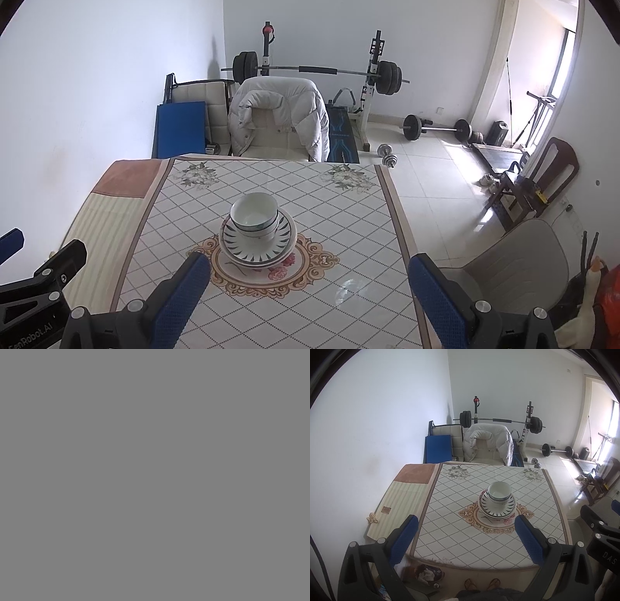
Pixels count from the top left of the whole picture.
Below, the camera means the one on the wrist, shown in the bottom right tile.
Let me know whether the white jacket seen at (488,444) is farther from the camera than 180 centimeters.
Nope
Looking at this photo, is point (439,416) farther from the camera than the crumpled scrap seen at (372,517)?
Yep
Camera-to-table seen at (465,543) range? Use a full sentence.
The range from the camera to the table seen at (465,543) is 49.1 centimeters.
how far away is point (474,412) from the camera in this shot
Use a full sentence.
Measured from the camera, point (474,412) is 186.1 centimeters away.
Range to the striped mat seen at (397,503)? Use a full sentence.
Measured from the camera, the striped mat seen at (397,503) is 66.6 centimeters away.
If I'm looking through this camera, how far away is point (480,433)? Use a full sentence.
From the viewpoint of this photo, point (480,433) is 121.0 centimeters away.
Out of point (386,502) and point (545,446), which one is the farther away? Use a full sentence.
As for point (386,502) and point (545,446), the farther away is point (545,446).
